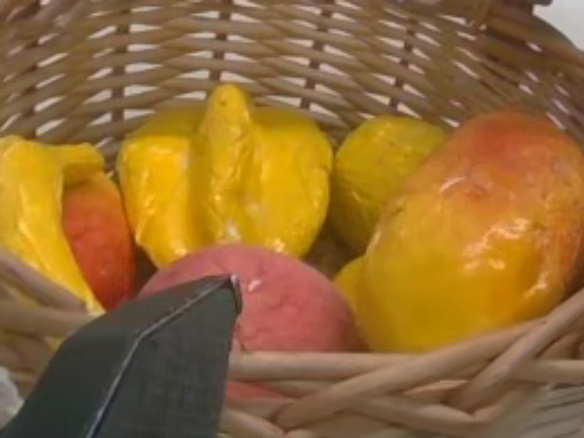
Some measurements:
Between the spot at pixel (109, 350) and the spot at pixel (192, 70), the lens is nearest to the spot at pixel (109, 350).
The range from the camera to the spot at pixel (203, 207) is 27.5 cm.
The distance separating the spot at pixel (109, 350) and the spot at pixel (369, 305) is roughly 16.7 cm.
